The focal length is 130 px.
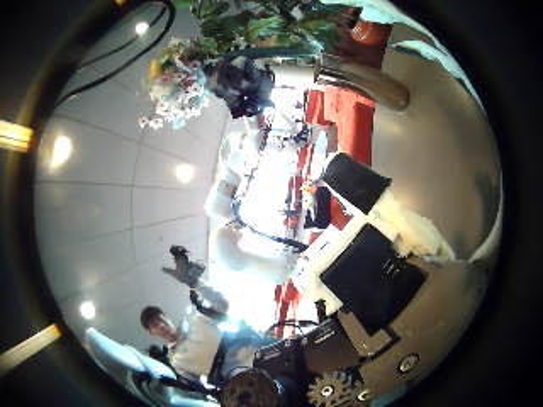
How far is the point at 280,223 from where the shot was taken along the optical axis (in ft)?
15.497

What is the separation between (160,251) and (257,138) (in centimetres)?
241.5

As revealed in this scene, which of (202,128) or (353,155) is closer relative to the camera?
(353,155)

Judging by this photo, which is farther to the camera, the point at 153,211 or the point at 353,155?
the point at 153,211

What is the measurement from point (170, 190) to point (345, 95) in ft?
9.512

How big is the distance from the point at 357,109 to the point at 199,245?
3.648 meters

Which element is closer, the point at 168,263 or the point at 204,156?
the point at 168,263

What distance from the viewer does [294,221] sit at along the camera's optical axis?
4652 millimetres

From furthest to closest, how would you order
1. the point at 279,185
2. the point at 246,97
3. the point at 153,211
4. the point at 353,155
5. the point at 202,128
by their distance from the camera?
the point at 279,185
the point at 202,128
the point at 153,211
the point at 353,155
the point at 246,97

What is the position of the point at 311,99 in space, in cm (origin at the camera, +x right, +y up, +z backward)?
(105.4, 241.0, -245.0)

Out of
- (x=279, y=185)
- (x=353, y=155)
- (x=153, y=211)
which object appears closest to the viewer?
(x=353, y=155)

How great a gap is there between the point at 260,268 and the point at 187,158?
2490 mm

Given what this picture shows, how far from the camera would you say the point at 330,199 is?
3.401ft

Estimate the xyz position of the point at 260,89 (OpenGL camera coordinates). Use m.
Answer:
(-0.019, 0.321, -0.295)

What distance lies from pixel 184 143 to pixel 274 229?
3917mm

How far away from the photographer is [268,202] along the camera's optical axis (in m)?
4.784

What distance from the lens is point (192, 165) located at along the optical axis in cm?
230.2

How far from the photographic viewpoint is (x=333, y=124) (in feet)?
7.453

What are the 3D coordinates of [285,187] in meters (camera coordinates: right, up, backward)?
(0.711, 0.487, -4.805)

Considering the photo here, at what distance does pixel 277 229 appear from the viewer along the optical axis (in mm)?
4711

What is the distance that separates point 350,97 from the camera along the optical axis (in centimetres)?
101.2

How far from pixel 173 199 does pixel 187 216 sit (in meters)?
0.548

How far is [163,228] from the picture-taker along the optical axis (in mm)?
1749
